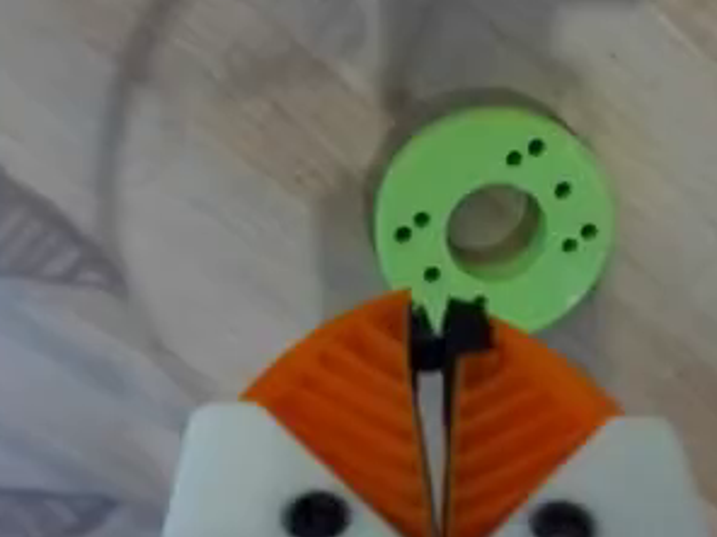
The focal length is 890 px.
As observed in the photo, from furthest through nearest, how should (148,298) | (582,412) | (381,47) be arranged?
(148,298) → (381,47) → (582,412)

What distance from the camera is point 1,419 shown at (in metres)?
0.37

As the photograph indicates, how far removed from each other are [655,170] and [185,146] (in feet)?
0.58

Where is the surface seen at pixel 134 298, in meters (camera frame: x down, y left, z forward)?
(0.012, 0.086, 0.350)

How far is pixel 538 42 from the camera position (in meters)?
0.32

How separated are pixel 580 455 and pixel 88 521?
0.947 feet

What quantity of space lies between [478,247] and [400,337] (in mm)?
165

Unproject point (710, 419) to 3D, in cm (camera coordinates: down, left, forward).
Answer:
(6.5, -15.2, 37.1)

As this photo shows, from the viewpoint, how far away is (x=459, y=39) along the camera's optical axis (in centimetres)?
31.7

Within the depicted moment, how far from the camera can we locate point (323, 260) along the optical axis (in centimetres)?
34.5

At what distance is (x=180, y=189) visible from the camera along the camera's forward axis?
0.34 meters

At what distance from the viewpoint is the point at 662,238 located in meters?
0.34

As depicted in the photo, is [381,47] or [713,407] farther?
[713,407]

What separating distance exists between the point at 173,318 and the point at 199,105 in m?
0.09

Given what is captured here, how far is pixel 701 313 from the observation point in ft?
1.16

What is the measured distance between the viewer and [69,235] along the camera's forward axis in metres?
0.34

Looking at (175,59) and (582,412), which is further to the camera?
(175,59)

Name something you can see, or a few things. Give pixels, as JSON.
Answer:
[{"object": "small black screw", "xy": [449, 332]}]
